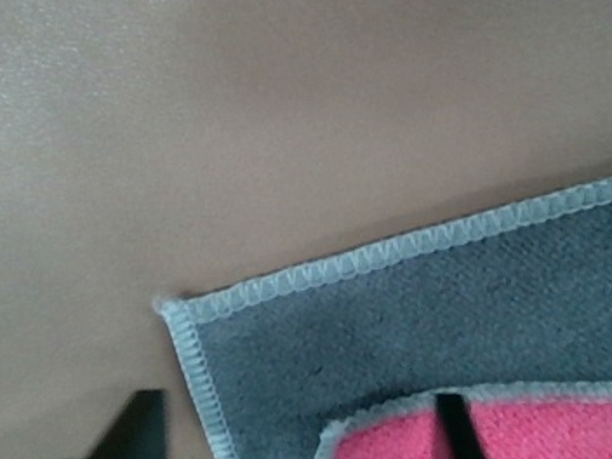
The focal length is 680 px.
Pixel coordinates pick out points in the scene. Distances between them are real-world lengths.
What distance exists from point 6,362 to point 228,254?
0.203ft

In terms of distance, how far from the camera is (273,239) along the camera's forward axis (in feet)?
0.535

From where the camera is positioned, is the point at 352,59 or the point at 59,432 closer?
the point at 352,59

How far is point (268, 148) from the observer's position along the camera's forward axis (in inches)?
6.18

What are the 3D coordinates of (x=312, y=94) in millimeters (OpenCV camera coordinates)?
(1, -31, 153)

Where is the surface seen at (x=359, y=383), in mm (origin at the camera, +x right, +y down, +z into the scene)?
(13, 38, 171)

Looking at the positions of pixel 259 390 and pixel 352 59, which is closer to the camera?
pixel 352 59

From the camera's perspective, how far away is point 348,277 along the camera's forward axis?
0.163 m

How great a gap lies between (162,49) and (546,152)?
0.093 meters

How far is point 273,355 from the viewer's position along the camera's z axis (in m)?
0.169

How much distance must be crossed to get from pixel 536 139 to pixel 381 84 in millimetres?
39

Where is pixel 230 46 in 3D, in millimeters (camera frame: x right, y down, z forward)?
(-17, -42, 151)

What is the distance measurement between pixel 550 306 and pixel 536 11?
0.234 ft

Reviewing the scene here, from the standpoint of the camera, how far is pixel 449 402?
14.8cm

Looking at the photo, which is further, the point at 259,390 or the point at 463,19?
the point at 259,390

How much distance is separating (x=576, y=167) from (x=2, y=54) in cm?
13.5

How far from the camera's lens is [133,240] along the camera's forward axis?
164 mm

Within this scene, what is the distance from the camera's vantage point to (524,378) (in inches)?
6.67

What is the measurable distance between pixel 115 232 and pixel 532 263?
0.330 ft

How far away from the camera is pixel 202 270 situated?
16.5 centimetres

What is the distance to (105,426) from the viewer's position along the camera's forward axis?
0.581ft
